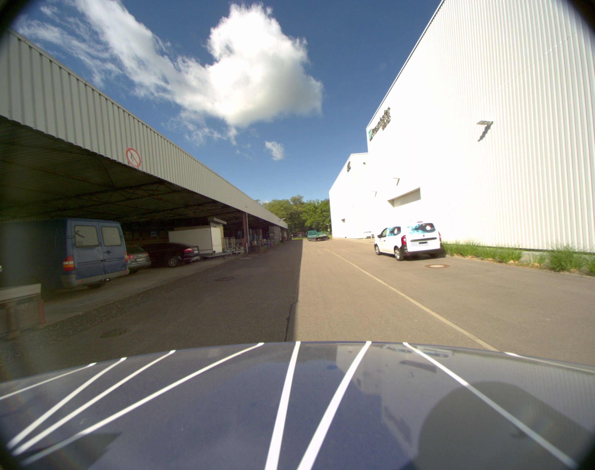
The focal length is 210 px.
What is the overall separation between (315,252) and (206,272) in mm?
10621

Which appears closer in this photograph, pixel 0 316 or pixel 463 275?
pixel 0 316

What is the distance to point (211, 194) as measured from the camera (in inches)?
475

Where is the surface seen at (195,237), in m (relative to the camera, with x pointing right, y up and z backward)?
(-7.13, -0.03, -14.46)

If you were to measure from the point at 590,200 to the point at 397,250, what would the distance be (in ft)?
19.0

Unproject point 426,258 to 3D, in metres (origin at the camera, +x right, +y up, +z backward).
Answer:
(6.42, -1.07, -10.46)

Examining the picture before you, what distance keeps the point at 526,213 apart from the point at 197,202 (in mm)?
21647

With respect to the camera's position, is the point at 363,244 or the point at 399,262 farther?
the point at 363,244

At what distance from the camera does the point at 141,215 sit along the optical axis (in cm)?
2000

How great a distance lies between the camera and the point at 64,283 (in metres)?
5.45

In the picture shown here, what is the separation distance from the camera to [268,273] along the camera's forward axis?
919 centimetres

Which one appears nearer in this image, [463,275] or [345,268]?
[463,275]

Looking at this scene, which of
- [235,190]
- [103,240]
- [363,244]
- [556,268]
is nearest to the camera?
[556,268]

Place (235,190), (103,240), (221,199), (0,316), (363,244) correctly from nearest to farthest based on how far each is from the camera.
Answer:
1. (0,316)
2. (103,240)
3. (221,199)
4. (235,190)
5. (363,244)

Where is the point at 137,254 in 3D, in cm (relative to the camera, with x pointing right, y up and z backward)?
(-749, -78, -972)

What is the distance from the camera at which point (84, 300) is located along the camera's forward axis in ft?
20.6

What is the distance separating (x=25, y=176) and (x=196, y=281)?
9229 mm

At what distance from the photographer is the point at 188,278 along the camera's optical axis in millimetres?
9001

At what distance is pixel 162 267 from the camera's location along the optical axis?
1180 centimetres

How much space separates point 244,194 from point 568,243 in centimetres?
1897

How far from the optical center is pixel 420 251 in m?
8.95

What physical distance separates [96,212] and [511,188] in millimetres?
26697

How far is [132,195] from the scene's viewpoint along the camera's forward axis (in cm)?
1417
